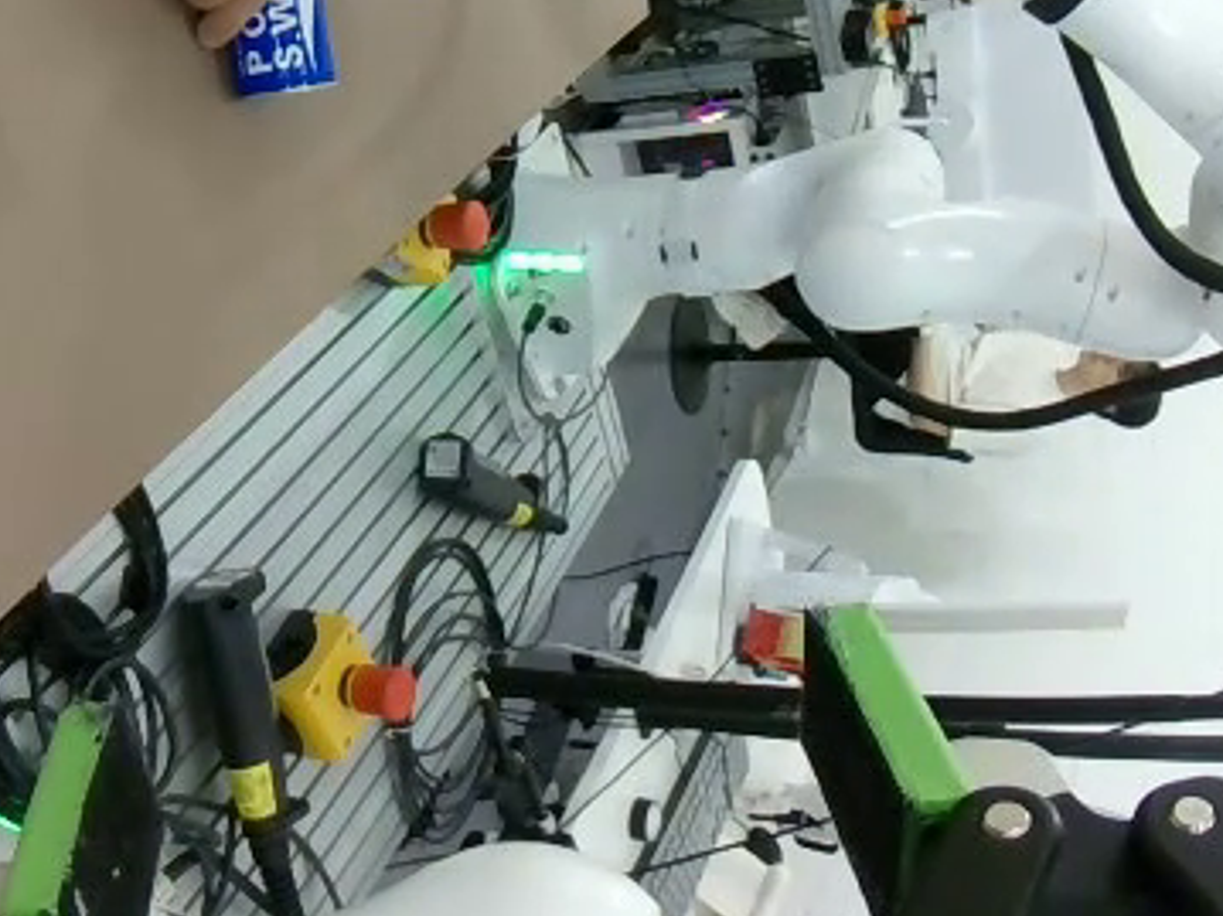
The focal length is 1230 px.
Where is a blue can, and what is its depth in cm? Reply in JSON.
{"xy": [281, 52], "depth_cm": 63.4}
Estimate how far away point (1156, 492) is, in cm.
330.6
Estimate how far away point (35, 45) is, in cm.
52.4
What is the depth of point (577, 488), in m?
1.336
